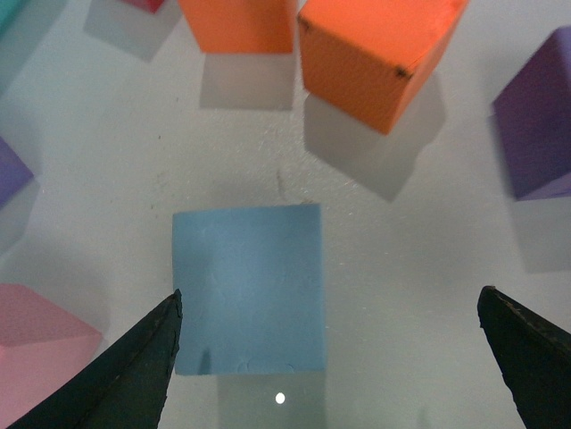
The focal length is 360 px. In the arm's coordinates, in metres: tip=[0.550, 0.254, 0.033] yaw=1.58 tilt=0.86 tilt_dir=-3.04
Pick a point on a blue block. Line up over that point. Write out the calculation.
Blue block: pixel (248, 265)
Spot straight below the gripper: (315, 306)
Gap right in the picture ~ -0.025 m
Gap up in the picture ~ 0.014 m
Picture right, in the arm's axes = (cos(yaw), sin(yaw)) = (cos(1.58), sin(1.58)) = (-0.009, 1.000)
Picture up, in the arm's axes = (-sin(yaw), cos(yaw)) = (-1.000, -0.009)
Move = gap right * picture right + gap up * picture up = -0.025 * (-0.009, 1.000) + 0.014 * (-1.000, -0.009) = (-0.014, -0.025) m
Goal = tip + move = (0.550, 0.254) + (-0.014, -0.025) = (0.536, 0.229) m
Distance to move = sqrt((-0.014)**2 + (-0.025)**2) = 0.029 m
Lined up before moving (within 0.02 m)? 0.029 >= 0.02, so no
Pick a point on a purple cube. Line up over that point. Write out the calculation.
Purple cube: pixel (532, 107)
Spot straight below the gripper: (315, 306)
Gap right in the picture ~ 0.104 m
Gap up in the picture ~ 0.095 m
Picture right, in the arm's axes = (cos(yaw), sin(yaw)) = (cos(1.58), sin(1.58)) = (-0.009, 1.000)
Picture up, in the arm's axes = (-sin(yaw), cos(yaw)) = (-1.000, -0.009)
Move = gap right * picture right + gap up * picture up = 0.104 * (-0.009, 1.000) + 0.095 * (-1.000, -0.009) = (-0.096, 0.103) m
Goal = tip + move = (0.550, 0.254) + (-0.096, 0.103) = (0.454, 0.357) m
Distance to move = sqrt((-0.096)**2 + 0.103**2) = 0.141 m
Lined up before moving (within 0.02 m)? 0.141 >= 0.02, so no
